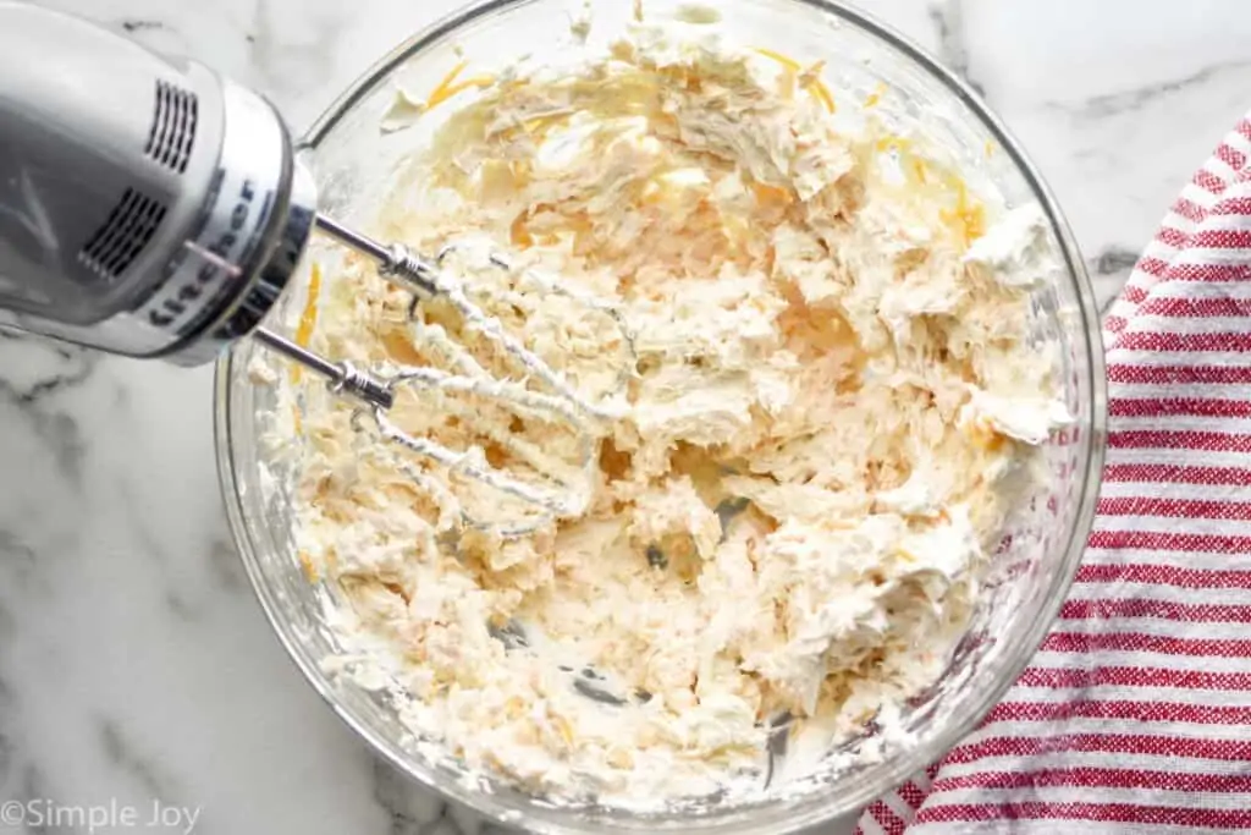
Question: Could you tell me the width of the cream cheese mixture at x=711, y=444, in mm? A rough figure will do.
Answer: Something like 213 mm.

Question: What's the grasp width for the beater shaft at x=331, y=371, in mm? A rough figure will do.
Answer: Just about 7 mm.

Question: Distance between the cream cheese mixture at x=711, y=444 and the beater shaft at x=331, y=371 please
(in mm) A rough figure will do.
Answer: My estimate is 126 mm.

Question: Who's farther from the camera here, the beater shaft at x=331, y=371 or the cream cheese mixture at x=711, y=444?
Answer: The farther one is the cream cheese mixture.

